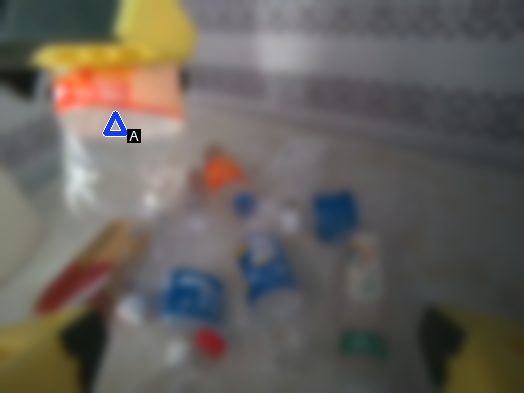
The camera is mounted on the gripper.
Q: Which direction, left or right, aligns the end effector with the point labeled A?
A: Left.
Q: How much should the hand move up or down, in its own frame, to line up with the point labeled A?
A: 0.041 m up relative to the gripper axis.
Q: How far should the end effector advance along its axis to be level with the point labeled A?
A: Something like 0.075 m.
